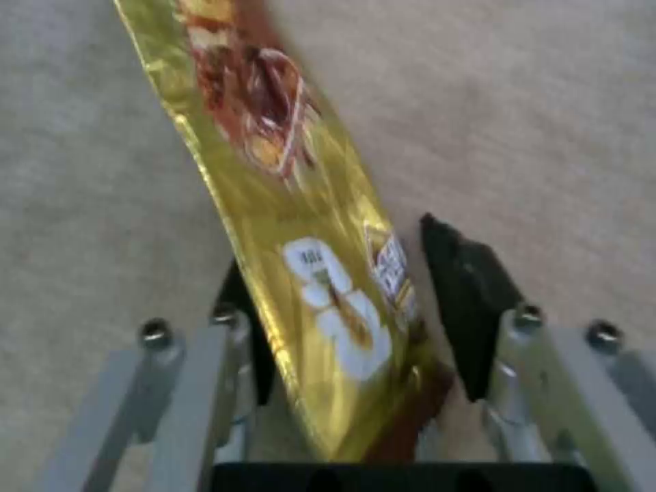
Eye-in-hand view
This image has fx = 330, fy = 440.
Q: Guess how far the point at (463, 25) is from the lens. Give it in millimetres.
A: about 157 millimetres
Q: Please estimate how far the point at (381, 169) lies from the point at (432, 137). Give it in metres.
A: about 0.025 metres
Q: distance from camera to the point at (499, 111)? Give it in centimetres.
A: about 14.5 centimetres
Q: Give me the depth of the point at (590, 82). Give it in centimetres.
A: about 15.0 centimetres
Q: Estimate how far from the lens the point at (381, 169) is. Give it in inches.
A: about 5.4 inches
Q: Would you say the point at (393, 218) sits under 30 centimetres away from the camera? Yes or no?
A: yes
